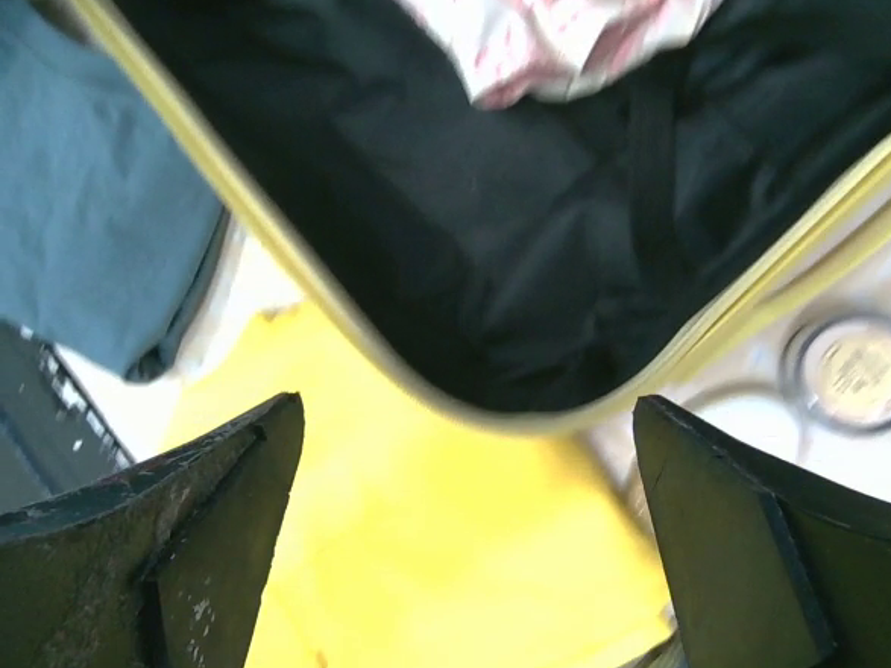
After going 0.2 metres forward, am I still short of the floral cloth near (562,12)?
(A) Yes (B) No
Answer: (A) Yes
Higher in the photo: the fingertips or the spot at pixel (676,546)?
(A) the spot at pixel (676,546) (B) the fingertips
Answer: (B) the fingertips
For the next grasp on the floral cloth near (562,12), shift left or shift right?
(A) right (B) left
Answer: (A) right
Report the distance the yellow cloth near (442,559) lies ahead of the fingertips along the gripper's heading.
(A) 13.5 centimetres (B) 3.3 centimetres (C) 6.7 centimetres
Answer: (B) 3.3 centimetres
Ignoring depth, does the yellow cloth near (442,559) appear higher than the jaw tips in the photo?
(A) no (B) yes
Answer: (A) no
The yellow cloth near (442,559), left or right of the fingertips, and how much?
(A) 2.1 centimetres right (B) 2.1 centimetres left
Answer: (B) 2.1 centimetres left
